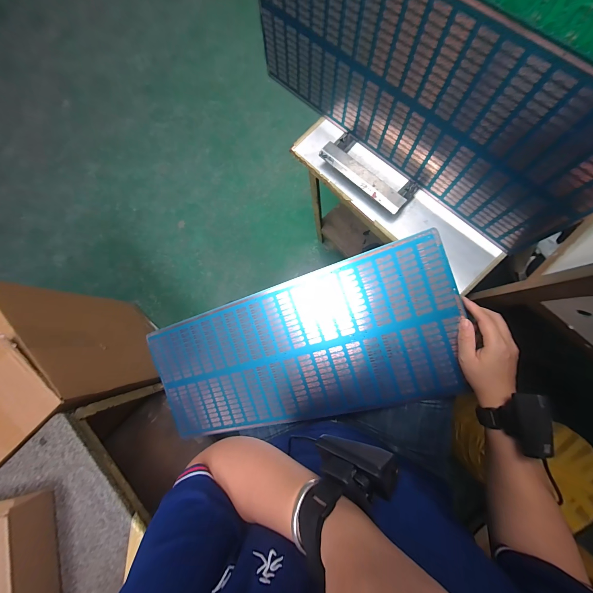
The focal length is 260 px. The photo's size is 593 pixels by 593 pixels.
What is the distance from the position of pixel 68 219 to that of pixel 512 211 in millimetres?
1652

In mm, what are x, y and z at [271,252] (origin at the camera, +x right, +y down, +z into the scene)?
(-104, -183, 1064)

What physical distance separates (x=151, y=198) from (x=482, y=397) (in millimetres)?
1340

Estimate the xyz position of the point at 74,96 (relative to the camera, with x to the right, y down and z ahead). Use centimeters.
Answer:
(-106.5, -95.9, 123.8)

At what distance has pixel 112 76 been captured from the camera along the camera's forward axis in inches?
48.83

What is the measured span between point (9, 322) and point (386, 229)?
33.64 inches

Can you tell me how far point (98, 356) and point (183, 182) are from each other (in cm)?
80.7

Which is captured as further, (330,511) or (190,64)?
(190,64)

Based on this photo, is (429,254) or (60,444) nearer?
(429,254)

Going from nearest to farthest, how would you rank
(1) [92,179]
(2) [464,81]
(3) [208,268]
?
1. (2) [464,81]
2. (3) [208,268]
3. (1) [92,179]

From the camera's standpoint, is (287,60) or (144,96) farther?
(144,96)

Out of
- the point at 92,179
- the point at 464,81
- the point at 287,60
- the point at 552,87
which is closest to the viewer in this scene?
the point at 552,87

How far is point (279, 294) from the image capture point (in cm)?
46.6

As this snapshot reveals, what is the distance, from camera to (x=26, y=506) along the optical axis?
47.0 cm

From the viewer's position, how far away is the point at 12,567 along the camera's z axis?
0.450m

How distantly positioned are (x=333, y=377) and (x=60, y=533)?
2.019 ft

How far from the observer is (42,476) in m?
0.523

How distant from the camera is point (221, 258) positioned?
1.073 metres

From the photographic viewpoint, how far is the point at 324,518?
0.190 m

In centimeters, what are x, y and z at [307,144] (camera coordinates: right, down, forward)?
(2.5, -32.8, 55.5)

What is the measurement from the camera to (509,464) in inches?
12.75

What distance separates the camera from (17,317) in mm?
607

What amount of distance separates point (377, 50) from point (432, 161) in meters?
0.182
